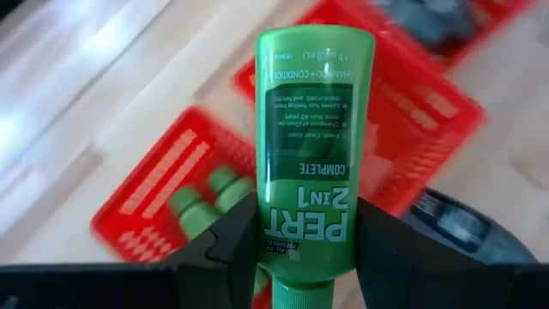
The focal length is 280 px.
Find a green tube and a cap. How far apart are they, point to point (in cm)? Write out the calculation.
Green tube: pixel (313, 58), depth ≈ 7.8 cm
Cap: pixel (294, 296), depth ≈ 8.6 cm
Offset in the image plane ≈ 7.1 cm
Depth offset = 8.6 - 7.8 = 0.8 cm
Straight-line distance = √(offset in the image plane² + depth offset²) = √(7.1² + 0.8²) = 7.1 cm
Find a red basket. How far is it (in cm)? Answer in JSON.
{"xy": [424, 116], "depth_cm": 24.9}
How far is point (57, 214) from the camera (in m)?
0.296
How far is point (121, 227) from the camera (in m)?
0.246
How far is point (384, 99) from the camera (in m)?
0.260
